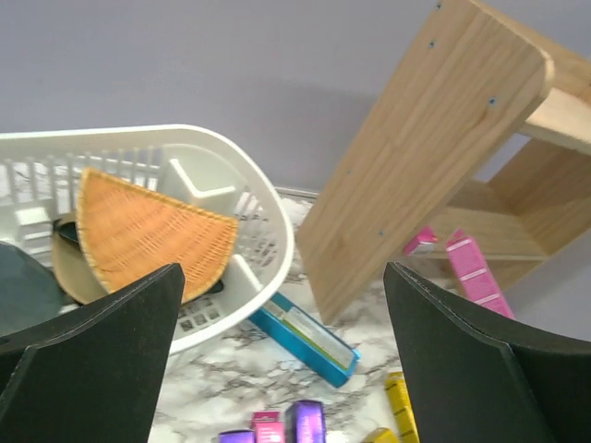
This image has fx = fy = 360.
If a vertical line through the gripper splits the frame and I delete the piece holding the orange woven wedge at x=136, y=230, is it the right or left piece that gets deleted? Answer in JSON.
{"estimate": "left"}
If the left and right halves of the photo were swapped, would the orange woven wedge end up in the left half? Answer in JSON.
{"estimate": "no"}
